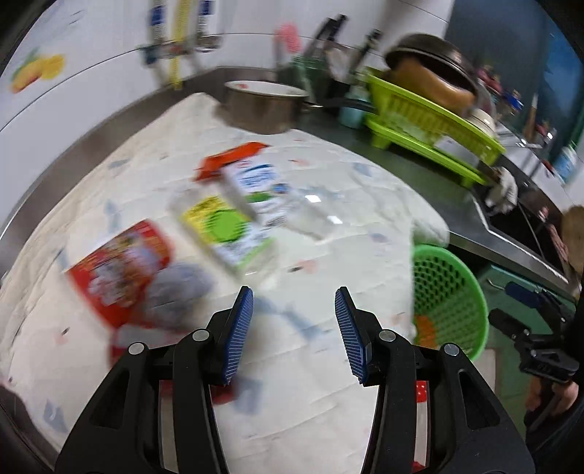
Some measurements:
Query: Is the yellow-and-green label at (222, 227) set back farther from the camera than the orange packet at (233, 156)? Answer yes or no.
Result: no
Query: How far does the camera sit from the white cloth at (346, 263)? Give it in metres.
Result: approximately 0.277 metres
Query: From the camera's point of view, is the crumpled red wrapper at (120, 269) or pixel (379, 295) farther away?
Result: pixel (379, 295)
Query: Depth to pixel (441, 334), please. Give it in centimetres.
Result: approximately 45.1 centimetres
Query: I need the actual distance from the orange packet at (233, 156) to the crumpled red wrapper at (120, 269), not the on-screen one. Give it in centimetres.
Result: approximately 21.3 centimetres
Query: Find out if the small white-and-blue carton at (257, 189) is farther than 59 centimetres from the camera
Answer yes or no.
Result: no
